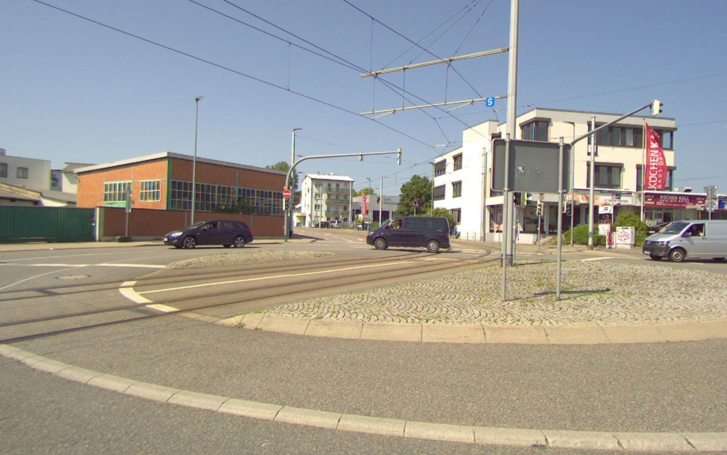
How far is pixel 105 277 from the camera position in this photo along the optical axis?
11.1 m

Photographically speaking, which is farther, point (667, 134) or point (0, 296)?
point (667, 134)

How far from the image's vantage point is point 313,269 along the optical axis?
45.3ft

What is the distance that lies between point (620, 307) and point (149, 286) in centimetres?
880

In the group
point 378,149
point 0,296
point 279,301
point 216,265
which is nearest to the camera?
point 279,301

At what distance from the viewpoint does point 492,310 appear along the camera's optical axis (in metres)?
6.64

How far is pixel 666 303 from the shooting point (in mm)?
7318

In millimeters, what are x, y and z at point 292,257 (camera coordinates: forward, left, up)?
(17583, 2697, -1088)

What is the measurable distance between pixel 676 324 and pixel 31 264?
1569cm

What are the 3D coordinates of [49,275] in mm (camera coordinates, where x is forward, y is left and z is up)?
(11422, 7739, -1123)

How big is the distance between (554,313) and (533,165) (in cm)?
270

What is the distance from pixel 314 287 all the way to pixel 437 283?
8.87 feet

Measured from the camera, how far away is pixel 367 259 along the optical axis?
17879mm

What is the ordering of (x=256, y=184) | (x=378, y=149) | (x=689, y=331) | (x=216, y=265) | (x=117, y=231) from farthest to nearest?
1. (x=256, y=184)
2. (x=378, y=149)
3. (x=117, y=231)
4. (x=216, y=265)
5. (x=689, y=331)

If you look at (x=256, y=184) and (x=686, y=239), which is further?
(x=256, y=184)

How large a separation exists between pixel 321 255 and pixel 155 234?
1559cm

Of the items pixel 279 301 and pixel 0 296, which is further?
pixel 0 296

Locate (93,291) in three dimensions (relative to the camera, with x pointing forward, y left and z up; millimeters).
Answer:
(8822, 5125, -1166)

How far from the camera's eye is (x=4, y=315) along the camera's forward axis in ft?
22.9

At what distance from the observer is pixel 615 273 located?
11.7 meters

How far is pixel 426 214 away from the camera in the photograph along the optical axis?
199 feet

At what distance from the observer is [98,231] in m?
26.4

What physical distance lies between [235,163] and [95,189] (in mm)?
11457
